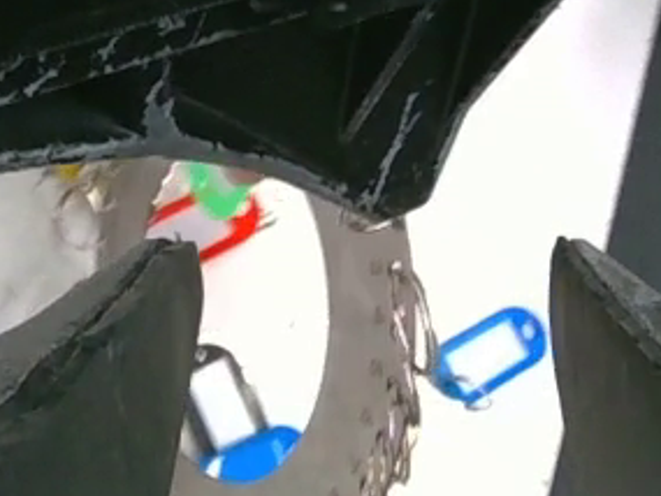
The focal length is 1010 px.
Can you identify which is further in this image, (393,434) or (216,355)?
(216,355)

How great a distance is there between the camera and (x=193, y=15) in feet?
0.34

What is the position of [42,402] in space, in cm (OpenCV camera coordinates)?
(-2.4, 1.3, 8.9)

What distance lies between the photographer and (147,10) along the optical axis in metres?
0.10

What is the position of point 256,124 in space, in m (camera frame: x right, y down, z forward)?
(-0.011, -0.019, 0.153)

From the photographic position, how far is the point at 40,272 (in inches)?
12.59

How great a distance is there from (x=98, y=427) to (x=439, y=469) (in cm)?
25.7

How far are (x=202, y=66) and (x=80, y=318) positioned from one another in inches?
1.70

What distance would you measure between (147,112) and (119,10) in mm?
40

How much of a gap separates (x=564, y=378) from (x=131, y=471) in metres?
0.06

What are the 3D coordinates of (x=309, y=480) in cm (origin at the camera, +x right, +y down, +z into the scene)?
(-0.4, 5.2, 23.7)

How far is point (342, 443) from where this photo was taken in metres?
0.23

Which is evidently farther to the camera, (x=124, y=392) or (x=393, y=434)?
(x=393, y=434)

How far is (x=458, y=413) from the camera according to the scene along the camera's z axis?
354 mm

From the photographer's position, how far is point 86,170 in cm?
32.9

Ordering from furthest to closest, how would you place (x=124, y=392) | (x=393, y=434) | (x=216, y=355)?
(x=216, y=355), (x=393, y=434), (x=124, y=392)

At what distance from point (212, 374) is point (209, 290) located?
27mm

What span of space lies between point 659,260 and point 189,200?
18.7cm

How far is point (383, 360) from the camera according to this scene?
216 mm

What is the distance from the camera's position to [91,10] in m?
0.09

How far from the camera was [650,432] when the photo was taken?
0.10 meters

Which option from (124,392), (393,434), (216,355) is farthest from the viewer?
(216,355)
